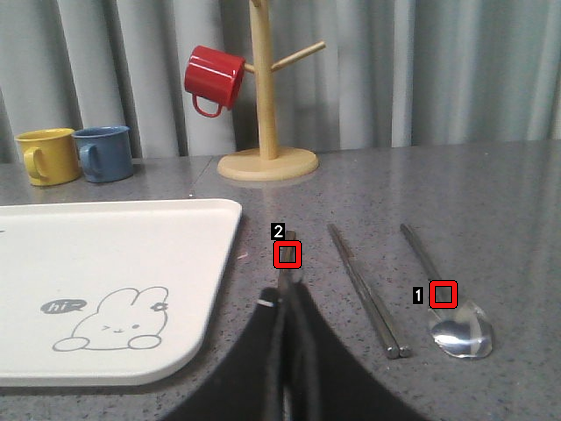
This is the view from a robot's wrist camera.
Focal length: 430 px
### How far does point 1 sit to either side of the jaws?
4.4 inches right.

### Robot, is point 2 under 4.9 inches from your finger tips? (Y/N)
N.

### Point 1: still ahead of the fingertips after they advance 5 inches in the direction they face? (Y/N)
Y.

